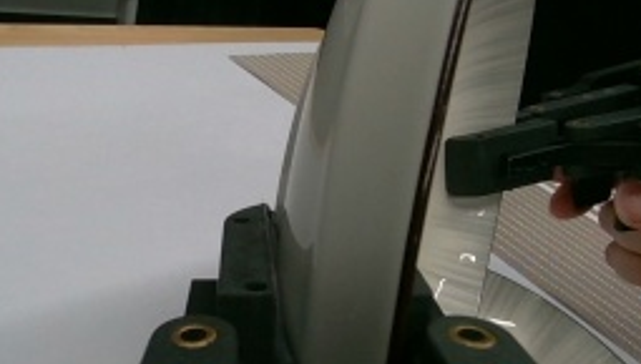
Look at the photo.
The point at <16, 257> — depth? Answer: 24.3 cm.
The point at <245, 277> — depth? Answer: 8.4 cm.
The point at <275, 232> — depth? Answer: 10.2 cm.
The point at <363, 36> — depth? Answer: 7.3 cm.
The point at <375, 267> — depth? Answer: 7.1 cm.
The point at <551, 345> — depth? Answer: 27.5 cm.
